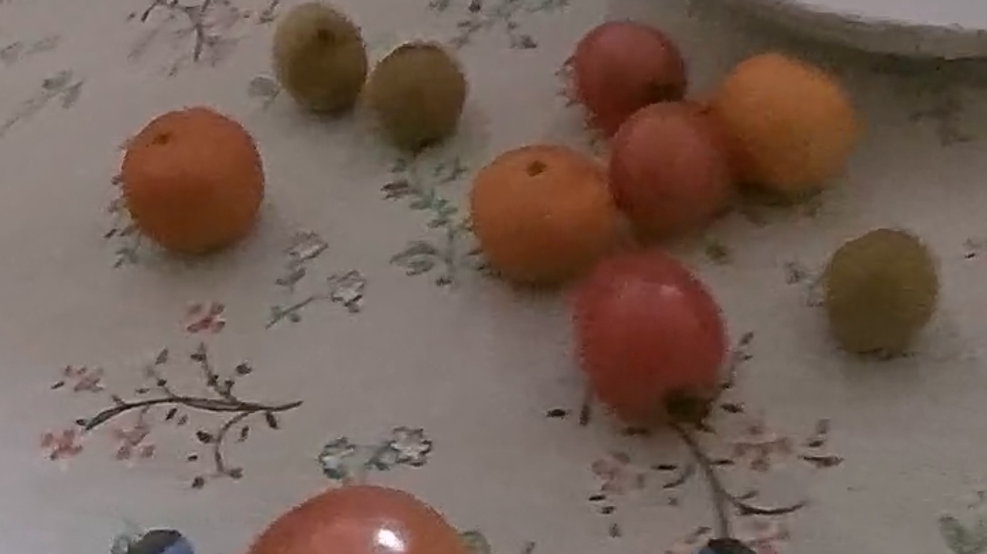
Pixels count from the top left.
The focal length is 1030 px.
Sliding the red tomato located at (646, 320) straight sideways in the image until it meets the small kiwi located at (319, 55), which direction would it travel: left or right? Format: JSON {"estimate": "left"}
If a card slides sideways across the lens and the small kiwi located at (319, 55) is still visible after the red tomato located at (646, 320) is hidden, which side did the card come from, right or left? Format: JSON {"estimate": "right"}
Scanning this photo from bottom to top, which of the orange located at (190, 173) or the red tomato located at (646, 320) do you reach last? Format: JSON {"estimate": "the orange"}
Taking image rows numbered from the bottom, is the row of the orange located at (190, 173) minus the row of the small kiwi located at (319, 55) negative or positive? Format: JSON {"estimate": "negative"}
